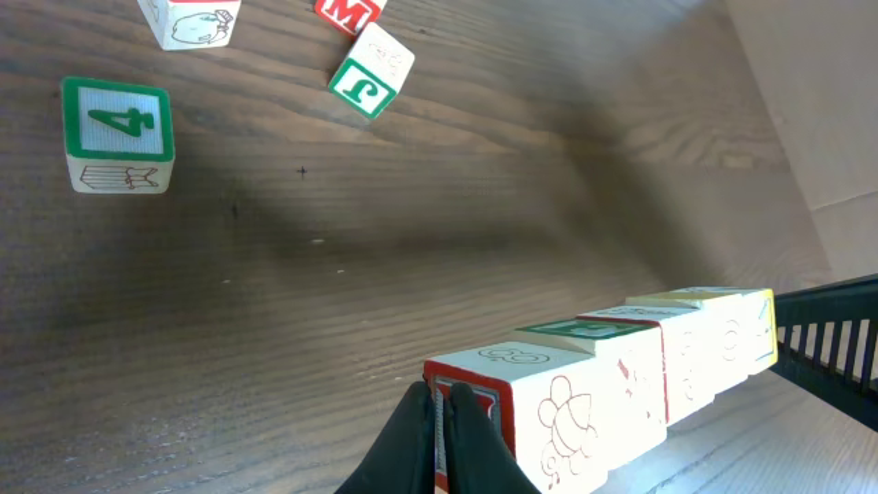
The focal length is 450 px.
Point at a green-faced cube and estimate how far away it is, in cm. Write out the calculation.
Position in the image: (117, 114)
Endpoints: (118, 83), (118, 192)
Span in pixels = 192 - 83 = 109 px
Real span ≈ 3.9 cm
Depth = focal length * real span / span in pixels = 450 * 3.9 / 109 = 16.1 cm
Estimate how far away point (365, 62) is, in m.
0.219
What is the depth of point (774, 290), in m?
0.537
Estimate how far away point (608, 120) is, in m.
0.409
